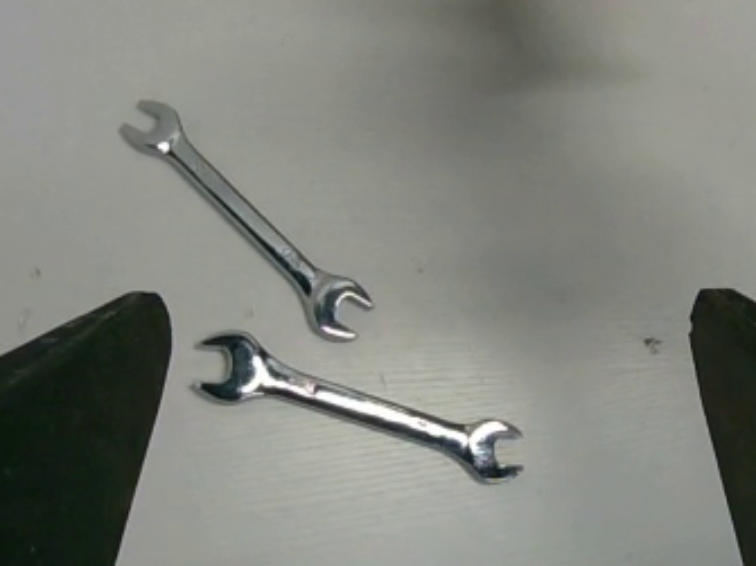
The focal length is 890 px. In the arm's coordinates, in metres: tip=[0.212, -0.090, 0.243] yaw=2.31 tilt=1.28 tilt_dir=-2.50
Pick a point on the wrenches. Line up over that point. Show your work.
Wrenches: at (355, 409)
Where the gripper would land: (270, 460)
Offset right in the image: about 0.036 m
Offset up in the image: about 0.024 m
Image right, in the arm's axes = (cos(yaw), sin(yaw)) = (cos(2.31), sin(2.31)) = (-0.674, 0.739)
Image up, in the arm's axes = (-sin(yaw), cos(yaw)) = (-0.739, -0.674)
Move = offset right * image right + offset up * image up = 0.036 * (-0.674, 0.739) + 0.024 * (-0.739, -0.674) = (-0.042, 0.010) m
Target = tip + move = (0.212, -0.090) + (-0.042, 0.010) = (0.170, -0.080) m
Distance to move = sqrt((-0.042)^2 + 0.010^2) = 0.043 m
Already lined up (within 0.02 m)? 0.043 >= 0.02, so no
